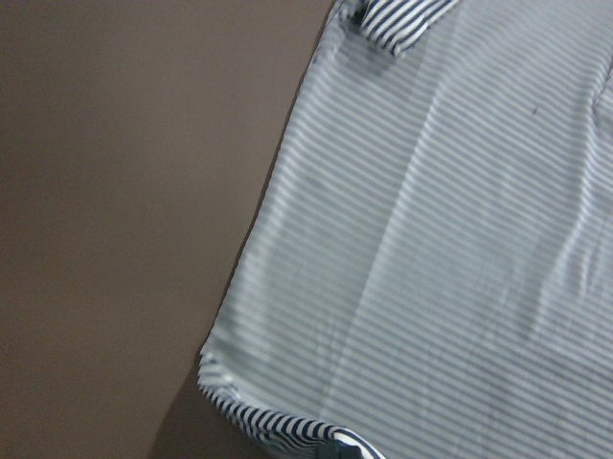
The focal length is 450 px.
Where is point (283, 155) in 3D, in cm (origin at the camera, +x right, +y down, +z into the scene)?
(-1.5, -4.9, 28.5)

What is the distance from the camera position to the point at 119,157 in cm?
26.5

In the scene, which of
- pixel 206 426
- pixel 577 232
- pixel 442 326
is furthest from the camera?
pixel 577 232

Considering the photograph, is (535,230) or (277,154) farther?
(535,230)

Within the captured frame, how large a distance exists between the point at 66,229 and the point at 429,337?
233 millimetres

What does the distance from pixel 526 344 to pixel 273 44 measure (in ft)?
0.87

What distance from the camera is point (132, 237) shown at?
0.26 meters

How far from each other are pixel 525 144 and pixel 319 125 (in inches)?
5.95

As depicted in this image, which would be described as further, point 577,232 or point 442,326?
point 577,232

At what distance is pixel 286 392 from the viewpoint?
27.3 cm

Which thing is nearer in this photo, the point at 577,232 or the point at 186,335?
the point at 186,335

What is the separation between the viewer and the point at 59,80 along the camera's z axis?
26.2 centimetres

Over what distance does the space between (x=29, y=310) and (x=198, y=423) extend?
0.12m

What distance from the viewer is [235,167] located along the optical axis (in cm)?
27.8

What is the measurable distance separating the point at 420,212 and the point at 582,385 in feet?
0.56

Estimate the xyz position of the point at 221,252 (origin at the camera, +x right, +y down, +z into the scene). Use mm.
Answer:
(-52, 13, 272)

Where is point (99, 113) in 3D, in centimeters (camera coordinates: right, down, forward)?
(-12.4, -7.1, 26.5)

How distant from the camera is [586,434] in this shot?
31.1 cm

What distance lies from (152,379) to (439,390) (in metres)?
0.18

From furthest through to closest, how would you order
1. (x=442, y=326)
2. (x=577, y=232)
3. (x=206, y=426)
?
(x=577, y=232)
(x=442, y=326)
(x=206, y=426)

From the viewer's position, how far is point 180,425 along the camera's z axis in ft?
0.85

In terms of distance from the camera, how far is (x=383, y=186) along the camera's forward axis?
0.973 ft

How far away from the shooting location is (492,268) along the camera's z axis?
30.6cm
